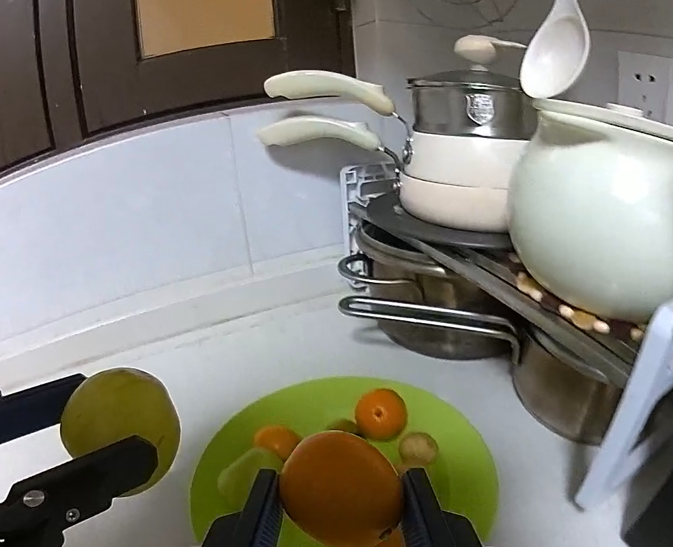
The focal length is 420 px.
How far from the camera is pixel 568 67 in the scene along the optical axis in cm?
28.0

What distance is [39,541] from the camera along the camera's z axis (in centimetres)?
7.4

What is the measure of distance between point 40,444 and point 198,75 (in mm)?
464

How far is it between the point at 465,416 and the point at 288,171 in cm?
34.3

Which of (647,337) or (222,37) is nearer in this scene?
(647,337)

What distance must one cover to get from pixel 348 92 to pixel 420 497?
0.39 metres

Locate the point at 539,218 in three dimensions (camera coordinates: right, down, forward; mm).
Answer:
(125, -39, 240)

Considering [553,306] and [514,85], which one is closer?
[553,306]

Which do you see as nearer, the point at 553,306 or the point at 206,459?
the point at 553,306

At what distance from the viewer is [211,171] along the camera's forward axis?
466mm

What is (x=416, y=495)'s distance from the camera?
0.09 meters

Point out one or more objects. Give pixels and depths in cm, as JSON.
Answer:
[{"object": "pot rack", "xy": [669, 348], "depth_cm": 16.3}, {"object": "white counter", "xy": [164, 366], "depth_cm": 44.4}]

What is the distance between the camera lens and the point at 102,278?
0.46 m

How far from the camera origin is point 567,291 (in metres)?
0.24

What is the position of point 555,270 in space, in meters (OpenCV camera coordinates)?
(0.137, -0.008, 0.241)

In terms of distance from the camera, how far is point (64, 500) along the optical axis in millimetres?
92

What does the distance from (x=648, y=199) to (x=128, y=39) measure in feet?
1.79

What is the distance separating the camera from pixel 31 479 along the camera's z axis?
0.294 feet
